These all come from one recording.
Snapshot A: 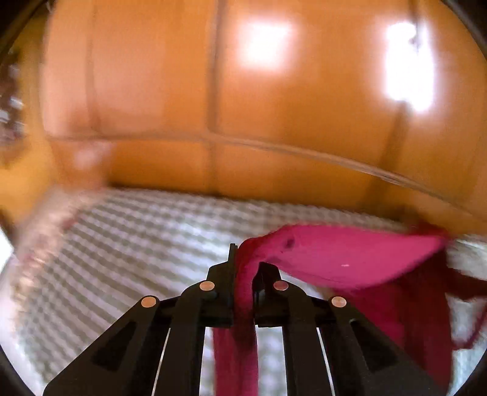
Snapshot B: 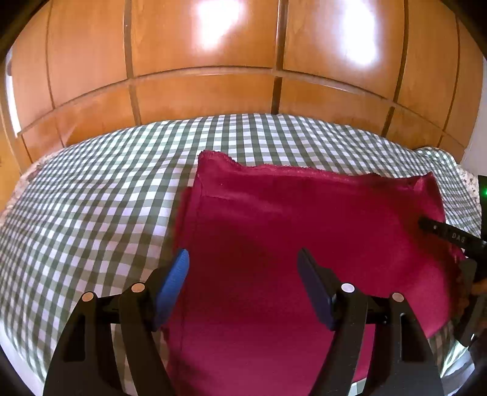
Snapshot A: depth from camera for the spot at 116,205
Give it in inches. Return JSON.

{"result_in": 13.0}

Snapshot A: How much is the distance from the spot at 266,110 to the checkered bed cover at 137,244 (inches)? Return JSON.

{"result_in": 13.0}

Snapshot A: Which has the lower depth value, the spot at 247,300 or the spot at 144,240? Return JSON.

{"result": "spot at 247,300"}

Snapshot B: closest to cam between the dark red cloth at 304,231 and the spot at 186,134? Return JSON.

{"result": "dark red cloth at 304,231"}

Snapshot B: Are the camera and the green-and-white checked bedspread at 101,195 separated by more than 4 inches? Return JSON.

{"result": true}

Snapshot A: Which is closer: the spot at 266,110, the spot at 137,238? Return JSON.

{"result": "spot at 137,238"}

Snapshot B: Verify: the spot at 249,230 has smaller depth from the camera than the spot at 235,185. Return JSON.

{"result": true}

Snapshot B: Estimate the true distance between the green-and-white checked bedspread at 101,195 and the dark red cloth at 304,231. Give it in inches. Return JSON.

{"result_in": 11.6}

